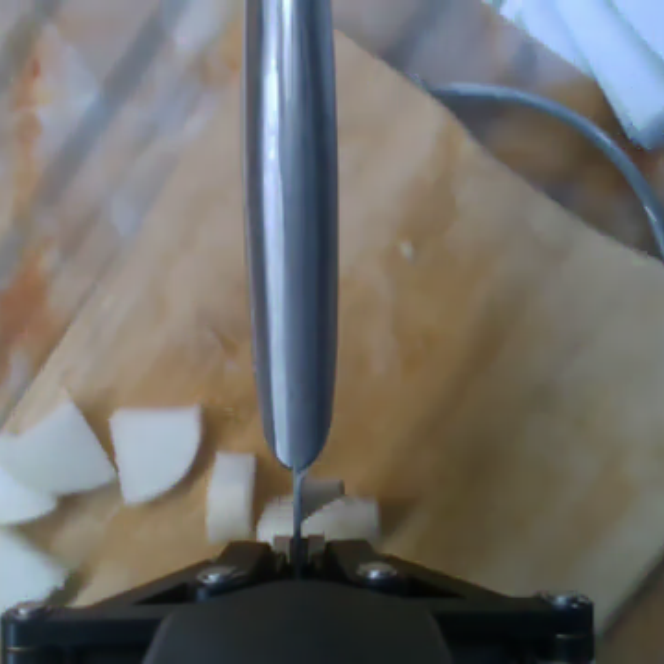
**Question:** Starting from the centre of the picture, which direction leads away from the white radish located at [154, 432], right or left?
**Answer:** right

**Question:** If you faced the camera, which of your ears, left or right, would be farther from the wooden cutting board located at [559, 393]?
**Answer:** right

